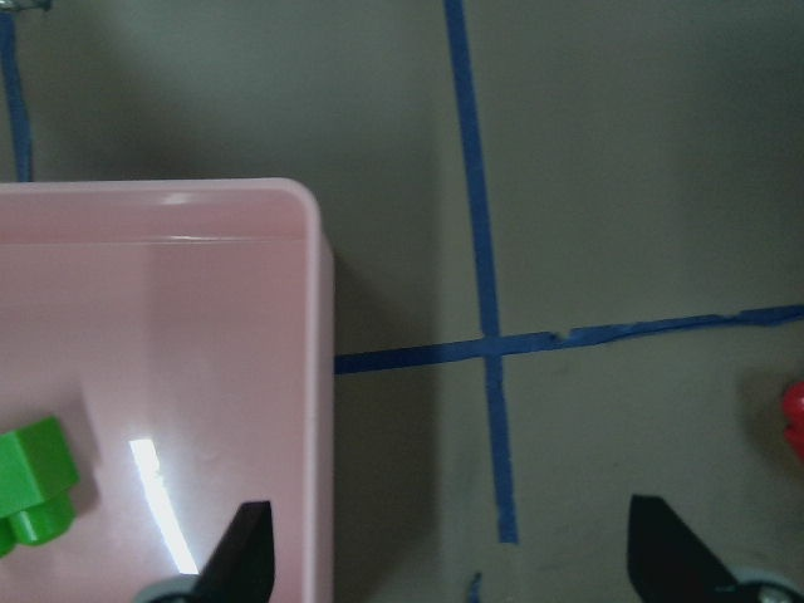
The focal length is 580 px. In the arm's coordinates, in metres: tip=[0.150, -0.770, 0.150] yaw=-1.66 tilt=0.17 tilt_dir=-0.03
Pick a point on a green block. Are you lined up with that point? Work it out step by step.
Green block: pixel (38, 467)
Going straight down, the gripper lands at: (433, 431)
Gap right in the picture ≈ -0.193 m
Gap up in the picture ≈ -0.010 m
Picture right, in the arm's axes = (cos(yaw), sin(yaw)) = (cos(-1.66), sin(-1.66)) = (-0.089, -0.996)
Picture up, in the arm's axes = (-sin(yaw), cos(yaw)) = (0.996, -0.089)
Move = gap right * picture right + gap up * picture up = -0.193 * (-0.089, -0.996) + (-0.010) * (0.996, -0.089) = (0.007, 0.193) m
New position = tip + move = (0.150, -0.770) + (0.007, 0.193) = (0.157, -0.577) m
Length of the move = sqrt(0.007^2 + 0.193^2) = 0.193 m
Lined up (within 0.02 m)? 0.193 >= 0.02, so no
